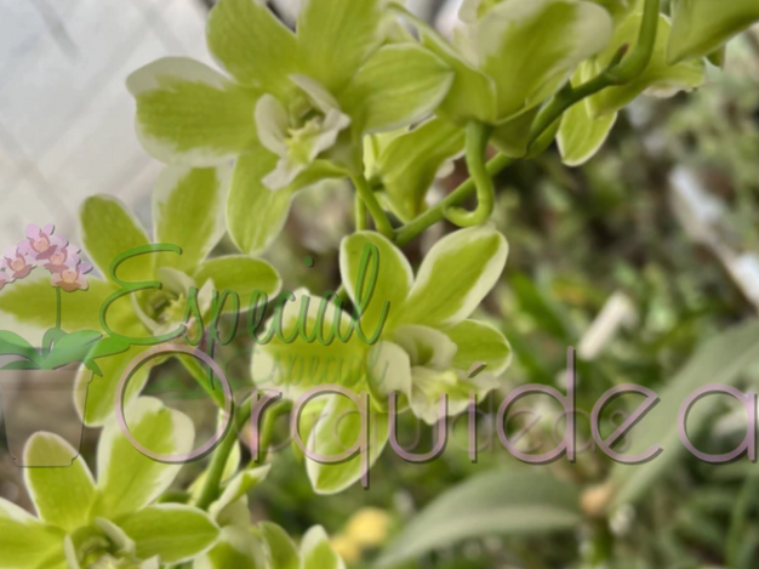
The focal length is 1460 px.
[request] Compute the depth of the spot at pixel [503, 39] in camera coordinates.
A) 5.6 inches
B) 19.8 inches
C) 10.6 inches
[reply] C)
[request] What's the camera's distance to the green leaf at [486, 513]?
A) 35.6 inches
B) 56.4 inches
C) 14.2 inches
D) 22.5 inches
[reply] D)
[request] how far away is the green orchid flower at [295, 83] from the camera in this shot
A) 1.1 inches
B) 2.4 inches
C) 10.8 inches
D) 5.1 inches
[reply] C)
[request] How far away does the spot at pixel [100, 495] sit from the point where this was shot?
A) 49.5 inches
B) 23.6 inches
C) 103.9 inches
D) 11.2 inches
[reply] D)
